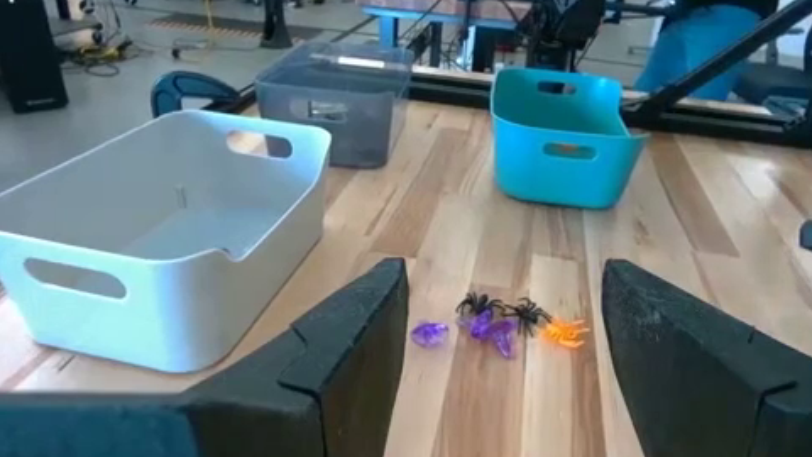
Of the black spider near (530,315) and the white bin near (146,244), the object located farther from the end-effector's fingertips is the white bin.
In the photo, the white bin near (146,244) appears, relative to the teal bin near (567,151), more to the left.
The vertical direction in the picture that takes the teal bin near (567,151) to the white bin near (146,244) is down.
